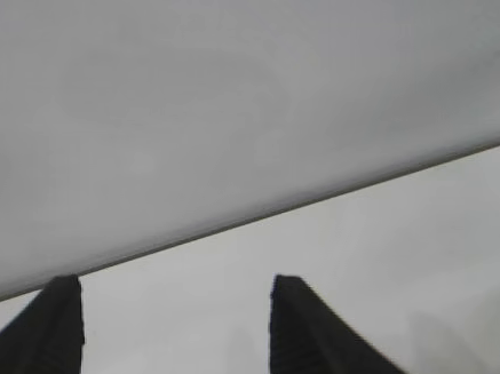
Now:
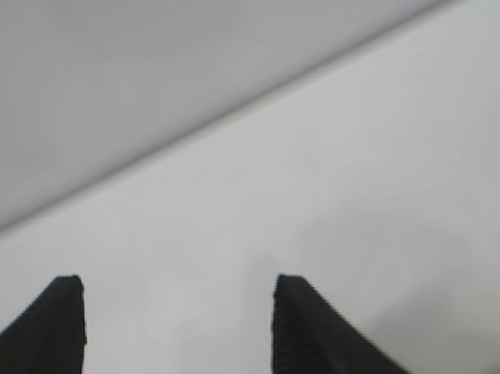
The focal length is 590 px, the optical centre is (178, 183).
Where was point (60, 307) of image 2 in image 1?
on the gripper
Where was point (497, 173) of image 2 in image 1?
out of view
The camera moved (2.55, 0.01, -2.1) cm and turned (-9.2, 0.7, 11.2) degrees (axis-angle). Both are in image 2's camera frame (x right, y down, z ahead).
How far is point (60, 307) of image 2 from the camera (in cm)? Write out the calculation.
Same point in image 1: it moves with the camera, so can't triangulate
Depth ≈ 10.3 cm
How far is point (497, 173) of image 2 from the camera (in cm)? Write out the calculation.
Same point in image 1: out of view, so can't triangulate
Depth ≈ 36.8 cm
